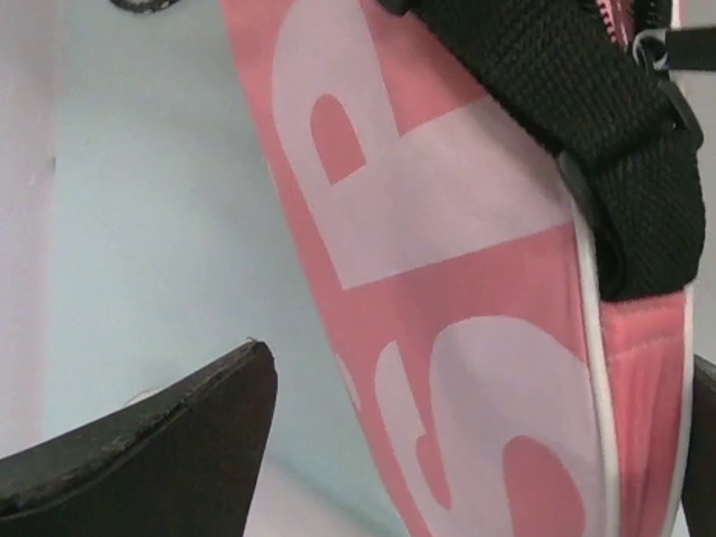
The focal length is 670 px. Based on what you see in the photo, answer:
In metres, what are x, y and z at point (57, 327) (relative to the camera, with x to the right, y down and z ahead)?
(-0.259, 0.053, 0.633)

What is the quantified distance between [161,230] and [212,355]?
9.9 centimetres

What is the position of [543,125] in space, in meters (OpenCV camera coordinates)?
(0.028, -0.022, 0.097)

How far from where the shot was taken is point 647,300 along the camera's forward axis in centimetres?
10.2

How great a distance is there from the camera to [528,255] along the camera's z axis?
0.354 ft

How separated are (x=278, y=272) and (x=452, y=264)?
0.946ft

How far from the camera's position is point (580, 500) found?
111 mm

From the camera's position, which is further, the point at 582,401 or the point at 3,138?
the point at 3,138

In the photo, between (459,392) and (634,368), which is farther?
(459,392)

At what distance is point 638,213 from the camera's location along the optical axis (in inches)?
3.66

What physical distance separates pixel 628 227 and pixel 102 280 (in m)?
0.526

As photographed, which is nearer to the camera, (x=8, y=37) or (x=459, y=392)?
(x=459, y=392)

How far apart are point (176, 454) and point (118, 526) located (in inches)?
0.67

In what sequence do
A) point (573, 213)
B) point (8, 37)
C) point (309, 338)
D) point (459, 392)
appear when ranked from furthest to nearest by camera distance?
point (8, 37), point (309, 338), point (459, 392), point (573, 213)

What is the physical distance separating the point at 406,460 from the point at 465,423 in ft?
0.100

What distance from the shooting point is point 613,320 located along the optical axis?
101 millimetres

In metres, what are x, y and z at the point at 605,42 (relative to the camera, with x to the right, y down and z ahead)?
(0.036, -0.033, 0.093)

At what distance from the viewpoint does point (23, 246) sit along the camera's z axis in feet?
2.073

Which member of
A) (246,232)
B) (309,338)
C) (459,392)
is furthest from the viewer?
(246,232)

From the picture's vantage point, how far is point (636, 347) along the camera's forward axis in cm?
10.2

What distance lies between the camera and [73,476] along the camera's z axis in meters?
0.083

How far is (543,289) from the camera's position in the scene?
10.6cm

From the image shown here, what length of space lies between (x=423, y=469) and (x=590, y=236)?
79mm
